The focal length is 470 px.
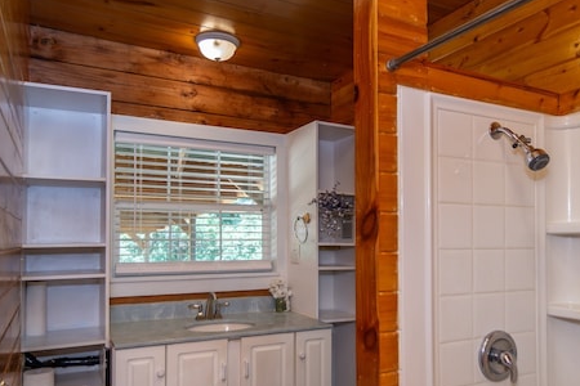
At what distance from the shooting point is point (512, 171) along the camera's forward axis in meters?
1.68

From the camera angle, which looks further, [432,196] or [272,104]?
[272,104]

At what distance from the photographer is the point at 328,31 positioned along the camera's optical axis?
286 cm

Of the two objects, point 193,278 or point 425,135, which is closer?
point 425,135

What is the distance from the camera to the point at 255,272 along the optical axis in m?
3.15

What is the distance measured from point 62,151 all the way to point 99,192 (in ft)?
0.97

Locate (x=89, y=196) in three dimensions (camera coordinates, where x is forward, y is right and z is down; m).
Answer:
(2.73, -1.11, 0.02)

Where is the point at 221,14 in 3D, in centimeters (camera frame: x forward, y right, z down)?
(270, -38, -99)

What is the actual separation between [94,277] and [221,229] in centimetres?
92

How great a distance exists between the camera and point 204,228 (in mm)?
3088

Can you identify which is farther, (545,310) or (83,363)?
(83,363)

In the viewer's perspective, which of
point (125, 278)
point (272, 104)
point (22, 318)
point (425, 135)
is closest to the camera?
point (425, 135)

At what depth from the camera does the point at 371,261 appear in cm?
140

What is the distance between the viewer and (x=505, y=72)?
2.20 m

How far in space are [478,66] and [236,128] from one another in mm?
1601

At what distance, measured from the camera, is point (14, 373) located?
1.76m

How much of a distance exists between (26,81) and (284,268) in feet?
5.90

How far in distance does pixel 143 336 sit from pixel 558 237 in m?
1.98

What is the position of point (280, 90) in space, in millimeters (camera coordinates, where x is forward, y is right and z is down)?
(3429, -62, -733)

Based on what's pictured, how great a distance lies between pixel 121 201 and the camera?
9.51 ft

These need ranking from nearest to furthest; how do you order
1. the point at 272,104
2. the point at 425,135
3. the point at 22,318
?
the point at 425,135, the point at 22,318, the point at 272,104

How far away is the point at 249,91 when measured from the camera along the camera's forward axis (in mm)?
3324

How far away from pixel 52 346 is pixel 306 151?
1737 millimetres
